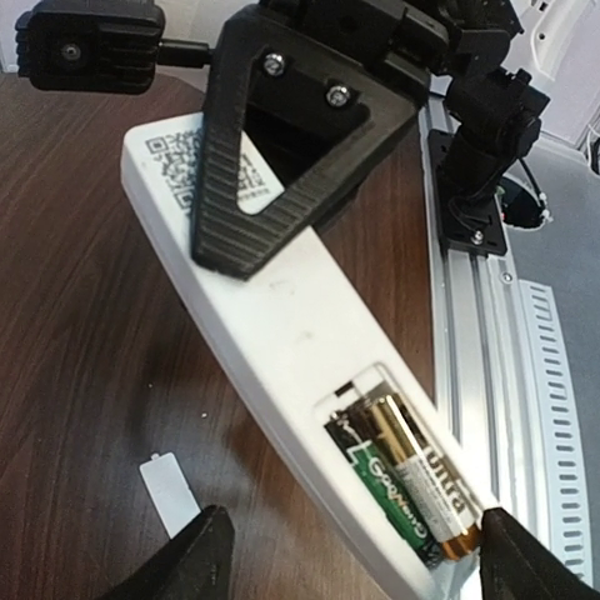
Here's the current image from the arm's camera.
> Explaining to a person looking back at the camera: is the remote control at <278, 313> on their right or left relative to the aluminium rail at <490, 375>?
Right.
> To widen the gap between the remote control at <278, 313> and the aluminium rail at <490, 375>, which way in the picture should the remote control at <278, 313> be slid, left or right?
Left.
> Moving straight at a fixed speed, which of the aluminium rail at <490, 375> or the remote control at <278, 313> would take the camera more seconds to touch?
The aluminium rail.
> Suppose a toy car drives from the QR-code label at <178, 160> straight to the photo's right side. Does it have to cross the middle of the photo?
Yes.
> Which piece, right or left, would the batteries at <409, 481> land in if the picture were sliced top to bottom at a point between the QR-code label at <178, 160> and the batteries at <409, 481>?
Right.
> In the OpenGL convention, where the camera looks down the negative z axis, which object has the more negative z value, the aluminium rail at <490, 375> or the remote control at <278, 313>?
The aluminium rail.
